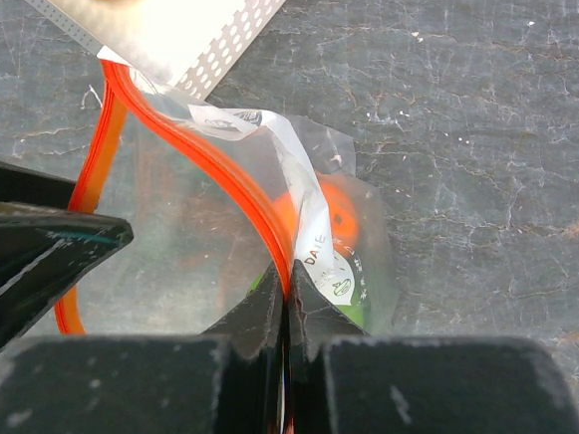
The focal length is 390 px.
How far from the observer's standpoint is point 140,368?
0.033 metres

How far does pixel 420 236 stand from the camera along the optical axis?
0.363 metres

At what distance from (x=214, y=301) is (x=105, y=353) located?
0.345m

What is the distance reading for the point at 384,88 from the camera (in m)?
0.372

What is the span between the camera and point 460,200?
0.363m

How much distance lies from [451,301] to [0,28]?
0.519 m

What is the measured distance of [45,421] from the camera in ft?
0.099

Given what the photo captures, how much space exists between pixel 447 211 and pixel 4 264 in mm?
337

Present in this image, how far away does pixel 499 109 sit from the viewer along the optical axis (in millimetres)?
367

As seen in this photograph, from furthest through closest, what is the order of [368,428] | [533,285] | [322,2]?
[322,2] → [533,285] → [368,428]

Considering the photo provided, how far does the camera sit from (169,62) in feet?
1.249

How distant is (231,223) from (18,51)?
27.9 cm

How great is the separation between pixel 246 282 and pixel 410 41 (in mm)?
279

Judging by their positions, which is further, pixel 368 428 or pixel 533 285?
pixel 533 285

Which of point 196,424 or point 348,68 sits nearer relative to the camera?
point 196,424

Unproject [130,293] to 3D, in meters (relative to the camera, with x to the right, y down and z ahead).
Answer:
(-0.152, 0.073, 0.371)

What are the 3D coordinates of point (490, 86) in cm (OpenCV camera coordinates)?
(19.2, -12.5, 36.8)

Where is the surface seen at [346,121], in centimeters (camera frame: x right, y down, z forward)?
(5.4, -9.1, 37.2)

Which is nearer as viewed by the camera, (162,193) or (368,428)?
(368,428)

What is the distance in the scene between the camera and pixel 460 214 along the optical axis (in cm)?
36.3

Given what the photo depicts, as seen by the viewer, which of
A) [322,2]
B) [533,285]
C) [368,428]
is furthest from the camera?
[322,2]

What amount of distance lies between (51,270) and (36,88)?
1.023ft

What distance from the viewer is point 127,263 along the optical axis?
1.222 ft
